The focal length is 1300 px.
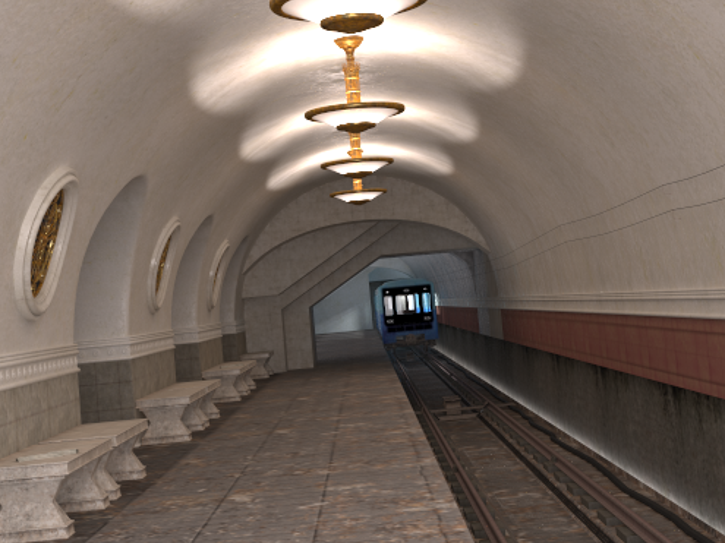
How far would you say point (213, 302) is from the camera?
22366mm

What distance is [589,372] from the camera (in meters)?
18.0

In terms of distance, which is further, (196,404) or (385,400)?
(385,400)

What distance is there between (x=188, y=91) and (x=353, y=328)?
5317 cm

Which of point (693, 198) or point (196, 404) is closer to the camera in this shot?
point (693, 198)

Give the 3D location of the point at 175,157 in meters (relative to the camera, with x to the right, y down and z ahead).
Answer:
(-2.03, -1.24, 14.13)

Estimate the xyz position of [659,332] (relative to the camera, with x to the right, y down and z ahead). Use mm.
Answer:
(3001, 621, 13027)

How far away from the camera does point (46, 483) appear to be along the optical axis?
877cm

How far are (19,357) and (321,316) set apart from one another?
55015mm

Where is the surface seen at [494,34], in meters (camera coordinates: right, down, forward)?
(1.21, -2.18, 11.79)

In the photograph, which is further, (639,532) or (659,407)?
(659,407)

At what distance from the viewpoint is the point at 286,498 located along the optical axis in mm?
9610

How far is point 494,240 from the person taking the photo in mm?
25688

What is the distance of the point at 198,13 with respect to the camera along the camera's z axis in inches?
398

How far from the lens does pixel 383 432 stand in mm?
13693

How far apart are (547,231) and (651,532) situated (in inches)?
323

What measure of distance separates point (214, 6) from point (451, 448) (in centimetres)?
1105

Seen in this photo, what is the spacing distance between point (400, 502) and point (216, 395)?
39.8ft

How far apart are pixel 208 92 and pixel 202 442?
13.0 ft

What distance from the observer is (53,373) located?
1104 centimetres

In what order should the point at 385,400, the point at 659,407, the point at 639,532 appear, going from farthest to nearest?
the point at 385,400 > the point at 659,407 > the point at 639,532

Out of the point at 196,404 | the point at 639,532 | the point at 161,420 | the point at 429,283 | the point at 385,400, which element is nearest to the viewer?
the point at 639,532

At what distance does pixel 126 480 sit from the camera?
1161 cm
